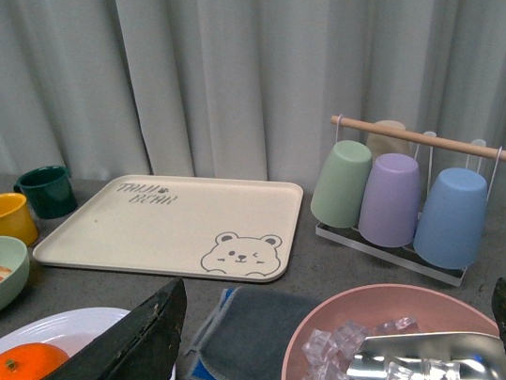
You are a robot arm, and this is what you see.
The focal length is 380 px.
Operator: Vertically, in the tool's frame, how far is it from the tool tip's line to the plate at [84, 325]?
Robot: down 256 mm
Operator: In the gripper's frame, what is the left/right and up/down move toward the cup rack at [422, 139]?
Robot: right 153 mm, down 106 mm
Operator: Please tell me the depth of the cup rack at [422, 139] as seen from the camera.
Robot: 497 mm
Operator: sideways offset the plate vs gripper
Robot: left 251 mm
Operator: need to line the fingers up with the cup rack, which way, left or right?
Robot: right
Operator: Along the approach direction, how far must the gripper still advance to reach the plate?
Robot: 213 mm
